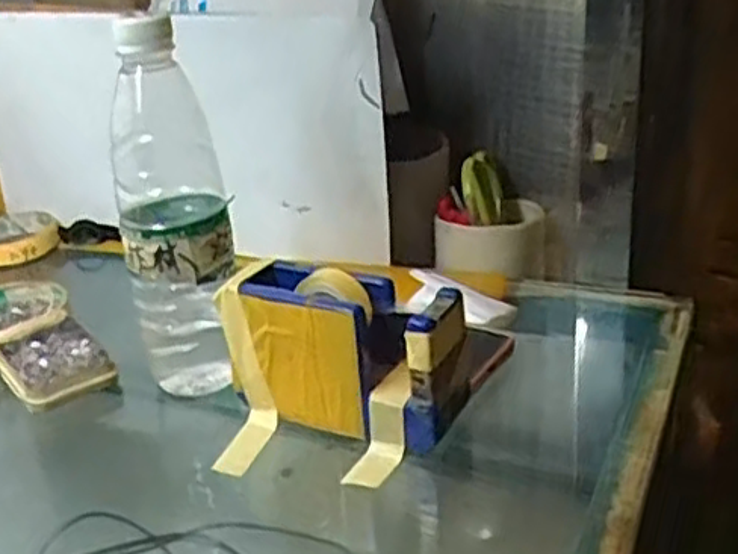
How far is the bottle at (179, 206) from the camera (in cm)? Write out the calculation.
Edge pixels: (144, 16), (198, 397)
Real span ~ 23.1 cm
Apparent span = sqrt((198 - 144)**2 + (397 - 16)**2) = 385 px
Focal length ~ 890 px
Depth = focal length * real span / apparent span = 890 * 23.1 / 385 = 53.4 cm
